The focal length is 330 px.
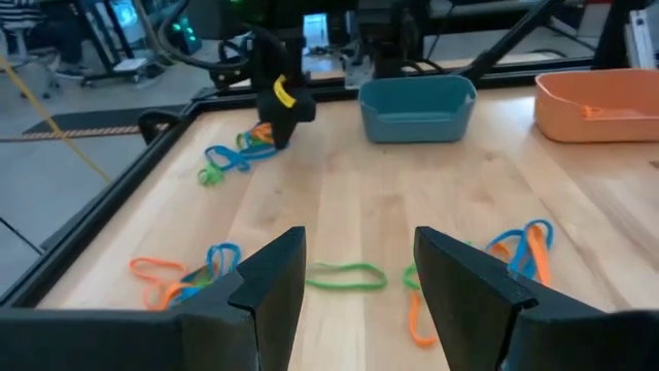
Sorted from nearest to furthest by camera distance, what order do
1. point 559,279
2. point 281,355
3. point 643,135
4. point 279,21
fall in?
point 281,355
point 559,279
point 279,21
point 643,135

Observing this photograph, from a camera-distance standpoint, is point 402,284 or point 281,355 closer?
point 281,355

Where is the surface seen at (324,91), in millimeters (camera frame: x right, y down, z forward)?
(-14, -178, 611)

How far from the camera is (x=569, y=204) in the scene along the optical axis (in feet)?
1.10

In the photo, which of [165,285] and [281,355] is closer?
[281,355]

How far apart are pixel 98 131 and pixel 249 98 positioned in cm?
277.1

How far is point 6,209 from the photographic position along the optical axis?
2026 millimetres

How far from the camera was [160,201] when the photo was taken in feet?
1.36

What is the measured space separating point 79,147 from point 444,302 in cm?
315.3

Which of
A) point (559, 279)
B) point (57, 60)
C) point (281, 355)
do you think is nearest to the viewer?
point (281, 355)

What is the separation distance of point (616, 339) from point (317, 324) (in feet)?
0.79

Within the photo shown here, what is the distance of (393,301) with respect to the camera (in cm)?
26.9

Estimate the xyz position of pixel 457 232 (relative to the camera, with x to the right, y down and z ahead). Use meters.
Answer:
(0.121, 0.042, 0.321)

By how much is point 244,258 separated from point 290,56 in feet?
0.75

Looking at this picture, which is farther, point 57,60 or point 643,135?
point 57,60

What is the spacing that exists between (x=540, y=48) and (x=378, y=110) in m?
0.45

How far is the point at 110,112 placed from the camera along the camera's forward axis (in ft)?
9.93

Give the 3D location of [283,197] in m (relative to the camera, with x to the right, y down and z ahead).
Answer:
(-0.057, 0.010, 0.395)

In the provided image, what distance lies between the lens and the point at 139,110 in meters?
3.00

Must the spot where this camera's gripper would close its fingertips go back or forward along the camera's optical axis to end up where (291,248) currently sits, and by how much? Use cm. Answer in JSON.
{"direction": "back", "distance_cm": 2.4}

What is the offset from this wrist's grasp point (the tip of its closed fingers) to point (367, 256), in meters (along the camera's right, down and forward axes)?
(0.022, 0.043, 0.200)

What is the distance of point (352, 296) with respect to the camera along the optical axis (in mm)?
277

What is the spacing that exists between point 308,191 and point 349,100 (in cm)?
26.7

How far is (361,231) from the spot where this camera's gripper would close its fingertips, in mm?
229

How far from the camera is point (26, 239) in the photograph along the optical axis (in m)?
1.75

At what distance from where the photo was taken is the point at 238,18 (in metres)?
0.32

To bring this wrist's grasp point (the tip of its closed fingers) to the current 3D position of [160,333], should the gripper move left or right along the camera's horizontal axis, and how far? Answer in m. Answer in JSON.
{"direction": "left", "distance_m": 0.028}
